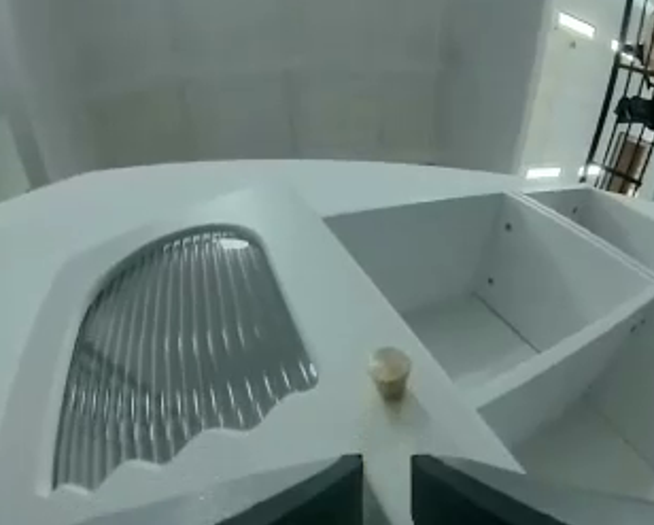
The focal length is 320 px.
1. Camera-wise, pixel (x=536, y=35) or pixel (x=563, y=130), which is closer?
pixel (x=536, y=35)
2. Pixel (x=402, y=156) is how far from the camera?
approx. 4.51 meters
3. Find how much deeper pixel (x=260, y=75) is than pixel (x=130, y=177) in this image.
approx. 1.89 meters
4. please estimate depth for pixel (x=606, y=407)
approx. 0.36 meters
